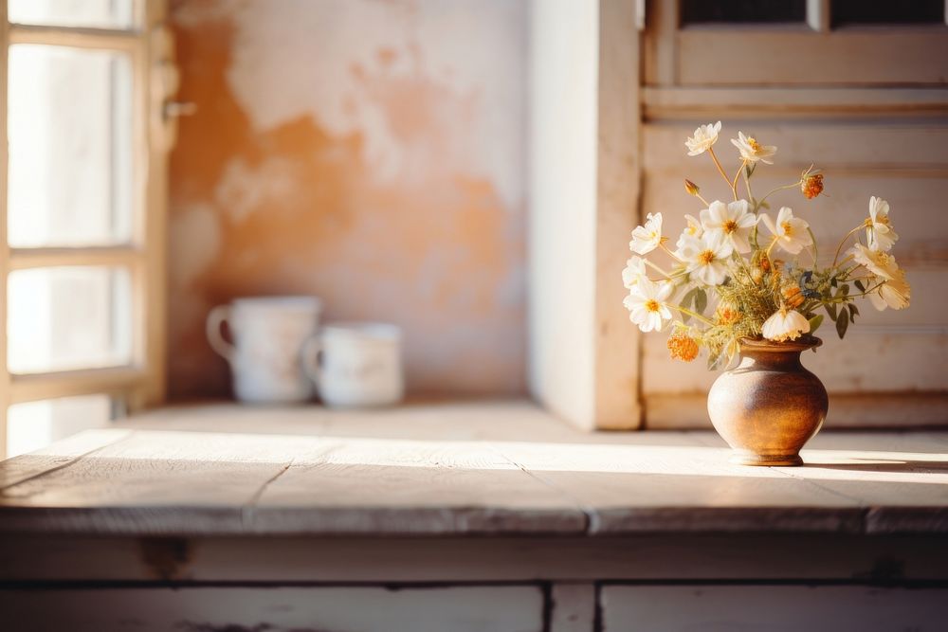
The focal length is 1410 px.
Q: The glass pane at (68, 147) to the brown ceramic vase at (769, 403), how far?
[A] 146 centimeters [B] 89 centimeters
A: B
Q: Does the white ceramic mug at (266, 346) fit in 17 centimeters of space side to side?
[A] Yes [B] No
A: A
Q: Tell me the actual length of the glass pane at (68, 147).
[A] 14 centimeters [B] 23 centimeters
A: B
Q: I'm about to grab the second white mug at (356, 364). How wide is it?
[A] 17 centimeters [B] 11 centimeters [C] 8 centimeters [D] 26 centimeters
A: B
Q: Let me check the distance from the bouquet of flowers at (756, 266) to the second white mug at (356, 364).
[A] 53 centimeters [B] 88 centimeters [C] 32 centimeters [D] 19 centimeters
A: A
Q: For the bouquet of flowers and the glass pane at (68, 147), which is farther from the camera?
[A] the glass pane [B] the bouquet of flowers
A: A
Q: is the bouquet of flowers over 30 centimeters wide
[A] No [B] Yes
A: A
